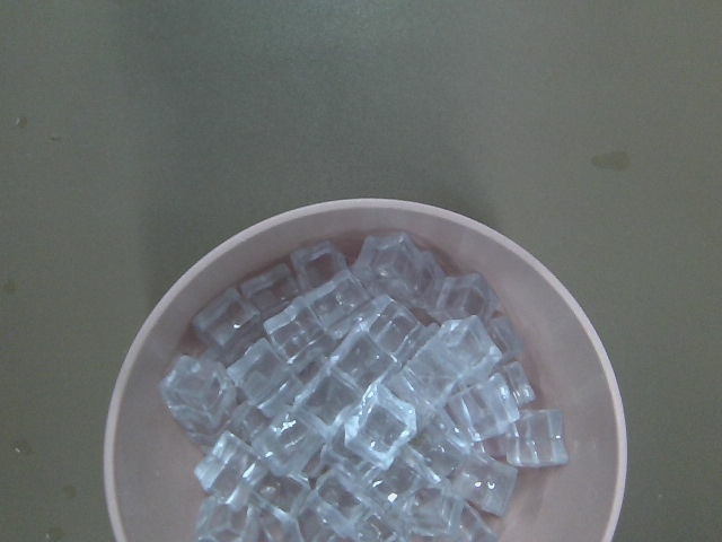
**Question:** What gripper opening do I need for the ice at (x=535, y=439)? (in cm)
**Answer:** The ice at (x=535, y=439) has a width of 2.5 cm.

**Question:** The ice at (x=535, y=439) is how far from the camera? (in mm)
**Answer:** The ice at (x=535, y=439) lies at roughly 242 mm from the camera.

